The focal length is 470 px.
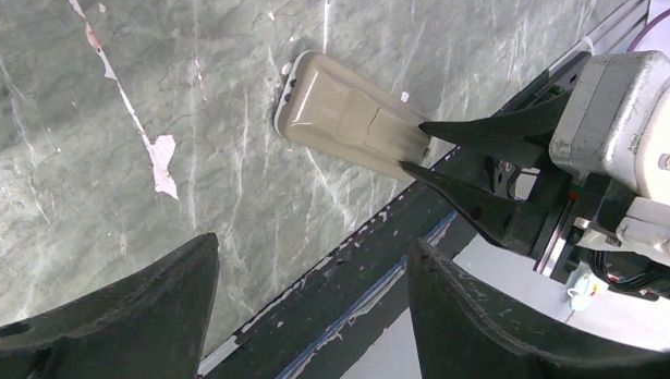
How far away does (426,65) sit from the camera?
1.100 feet

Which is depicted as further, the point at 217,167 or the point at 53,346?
the point at 217,167

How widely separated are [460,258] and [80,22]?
383 mm

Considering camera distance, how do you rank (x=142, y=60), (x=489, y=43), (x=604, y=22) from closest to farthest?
1. (x=142, y=60)
2. (x=489, y=43)
3. (x=604, y=22)

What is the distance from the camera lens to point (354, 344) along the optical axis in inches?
14.87

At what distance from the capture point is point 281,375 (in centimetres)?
33.1

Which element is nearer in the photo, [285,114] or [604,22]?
[285,114]

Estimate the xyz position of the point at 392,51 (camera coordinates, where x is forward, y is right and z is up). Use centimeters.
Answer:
(30.7, 3.8, 9.0)

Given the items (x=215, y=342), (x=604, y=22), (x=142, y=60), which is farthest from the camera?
(x=604, y=22)

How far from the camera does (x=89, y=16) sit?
7.12 inches

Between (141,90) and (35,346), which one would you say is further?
(141,90)

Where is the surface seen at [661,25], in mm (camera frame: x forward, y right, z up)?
(622, 434, 218)

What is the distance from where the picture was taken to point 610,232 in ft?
0.626

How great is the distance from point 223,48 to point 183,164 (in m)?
0.059

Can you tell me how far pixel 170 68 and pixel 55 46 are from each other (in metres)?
0.047

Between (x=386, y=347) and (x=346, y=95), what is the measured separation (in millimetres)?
253

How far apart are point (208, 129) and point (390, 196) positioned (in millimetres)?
166

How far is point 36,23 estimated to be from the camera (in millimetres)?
169

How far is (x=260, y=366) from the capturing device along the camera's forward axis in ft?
1.033

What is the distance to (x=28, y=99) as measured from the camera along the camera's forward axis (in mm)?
175

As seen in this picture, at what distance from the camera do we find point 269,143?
26.1 centimetres

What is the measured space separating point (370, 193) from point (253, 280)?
0.347ft

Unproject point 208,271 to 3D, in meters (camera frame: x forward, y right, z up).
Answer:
(0.137, -0.037, -0.024)
